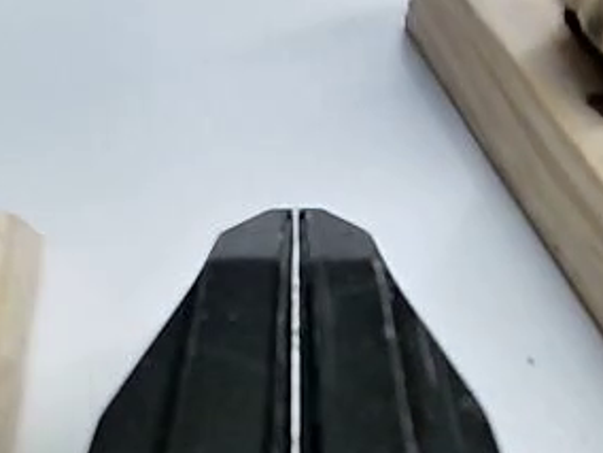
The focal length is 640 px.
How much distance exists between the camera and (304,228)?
0.083 m

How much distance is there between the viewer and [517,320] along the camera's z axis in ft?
0.486

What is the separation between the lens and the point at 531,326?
0.148 meters

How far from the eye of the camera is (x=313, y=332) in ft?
0.224

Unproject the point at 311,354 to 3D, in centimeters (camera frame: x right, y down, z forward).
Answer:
(0.1, 1.3, 6.6)

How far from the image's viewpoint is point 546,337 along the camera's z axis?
0.147 m

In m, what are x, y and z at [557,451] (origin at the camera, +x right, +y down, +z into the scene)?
(0.050, 0.044, 0.135)

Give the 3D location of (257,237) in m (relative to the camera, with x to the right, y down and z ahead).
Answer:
(-0.006, 0.001, 0.081)

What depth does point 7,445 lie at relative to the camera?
0.125 metres

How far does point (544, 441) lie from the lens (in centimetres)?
13.6

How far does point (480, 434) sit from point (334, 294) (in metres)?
0.020

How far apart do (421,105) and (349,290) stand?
0.118 metres

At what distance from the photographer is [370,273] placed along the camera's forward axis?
0.243 feet

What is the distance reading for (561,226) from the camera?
146 millimetres
